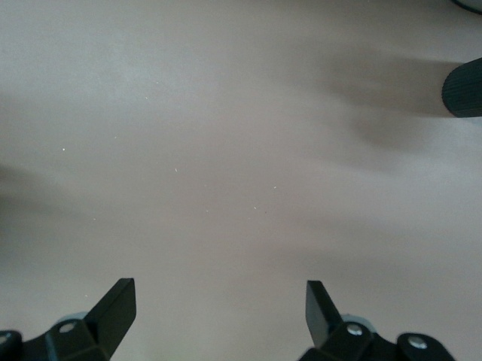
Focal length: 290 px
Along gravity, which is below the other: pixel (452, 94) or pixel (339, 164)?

Pixel (339, 164).

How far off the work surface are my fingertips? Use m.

0.399 m.

